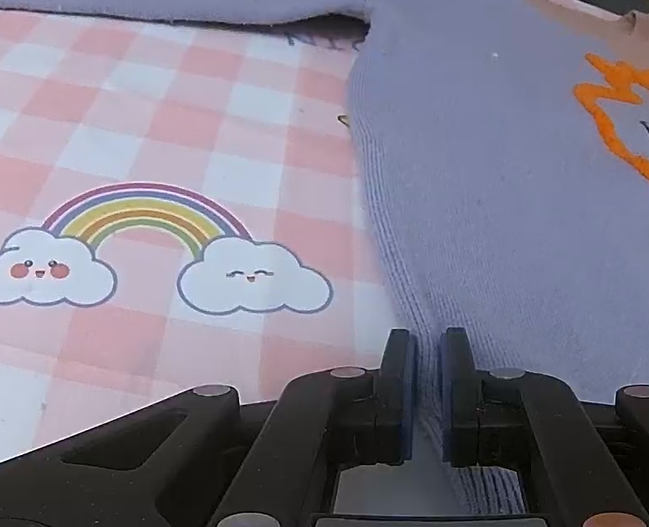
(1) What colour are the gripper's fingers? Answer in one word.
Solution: Black
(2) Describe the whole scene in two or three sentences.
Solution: A pale purple-blue knitted garment with an orange design lies on a pink and white checked surface. The surface is printed with a rainbow between two smiling clouds. At the bottom, the two black fingers of a gripper are positioned at the ribbed edge of the garment.
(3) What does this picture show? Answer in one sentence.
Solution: It shows a black gripper at the edge of a knitted garment spread on a checked surface with a cartoon print.
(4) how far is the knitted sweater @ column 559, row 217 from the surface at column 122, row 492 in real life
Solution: 19.4 cm
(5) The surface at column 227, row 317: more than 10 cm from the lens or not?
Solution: yes
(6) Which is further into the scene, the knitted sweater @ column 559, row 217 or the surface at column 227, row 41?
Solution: the surface at column 227, row 41
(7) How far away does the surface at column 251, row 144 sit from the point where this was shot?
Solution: 23.1 cm
